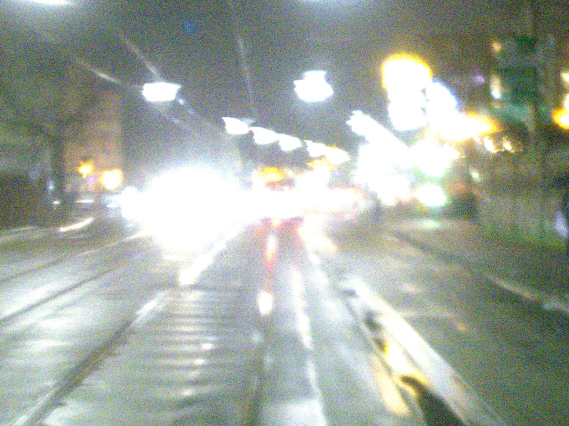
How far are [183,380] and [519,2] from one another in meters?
22.6

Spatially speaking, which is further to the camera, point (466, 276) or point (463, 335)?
point (466, 276)

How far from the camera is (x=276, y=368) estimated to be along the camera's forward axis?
10869mm

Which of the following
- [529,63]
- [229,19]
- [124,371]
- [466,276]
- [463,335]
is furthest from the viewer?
[229,19]

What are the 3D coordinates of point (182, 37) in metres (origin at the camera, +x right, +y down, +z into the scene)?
(-2.86, -4.89, 35.22)

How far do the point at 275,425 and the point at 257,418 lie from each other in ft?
1.19

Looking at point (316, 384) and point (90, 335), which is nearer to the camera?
point (316, 384)

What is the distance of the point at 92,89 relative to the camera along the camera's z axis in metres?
58.3

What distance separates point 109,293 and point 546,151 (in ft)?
63.4

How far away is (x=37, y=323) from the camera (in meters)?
14.4

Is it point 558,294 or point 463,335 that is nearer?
point 463,335

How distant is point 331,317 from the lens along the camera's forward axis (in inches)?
628

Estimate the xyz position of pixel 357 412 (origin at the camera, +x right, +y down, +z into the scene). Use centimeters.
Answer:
(52, 142, 900)

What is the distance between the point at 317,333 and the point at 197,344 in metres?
1.58

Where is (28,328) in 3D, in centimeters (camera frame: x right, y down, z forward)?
(-286, 128, 1402)

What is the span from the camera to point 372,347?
41.8 feet

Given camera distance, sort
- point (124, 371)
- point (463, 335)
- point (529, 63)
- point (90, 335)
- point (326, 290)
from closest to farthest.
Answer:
point (124, 371) < point (90, 335) < point (463, 335) < point (326, 290) < point (529, 63)

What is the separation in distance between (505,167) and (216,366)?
27.0 meters

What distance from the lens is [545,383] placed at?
1050 cm

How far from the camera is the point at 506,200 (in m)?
37.0

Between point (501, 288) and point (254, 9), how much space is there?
16.0m

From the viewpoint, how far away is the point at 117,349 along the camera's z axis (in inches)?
486

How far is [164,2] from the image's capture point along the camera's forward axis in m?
35.1
